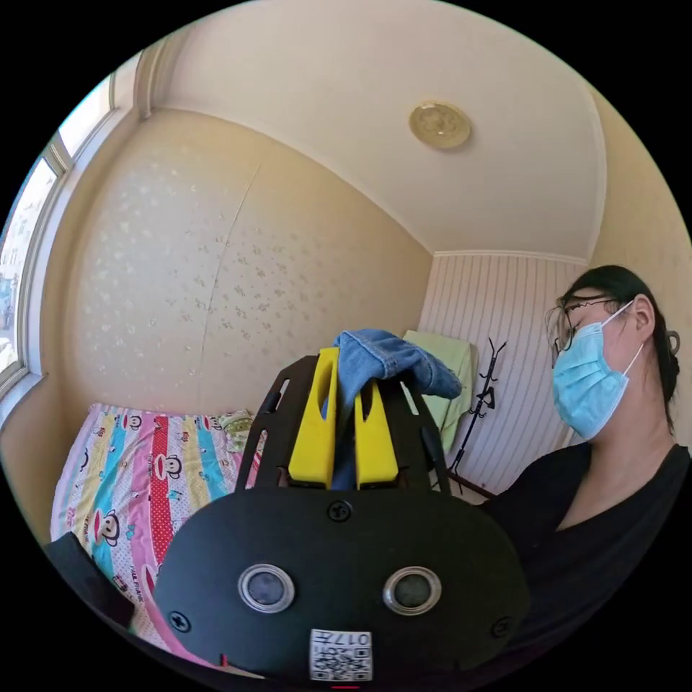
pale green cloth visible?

Yes.

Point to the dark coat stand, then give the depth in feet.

<483, 396>, 6.4 feet

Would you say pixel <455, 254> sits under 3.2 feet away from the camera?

No.

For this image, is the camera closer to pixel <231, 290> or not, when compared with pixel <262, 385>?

Yes.

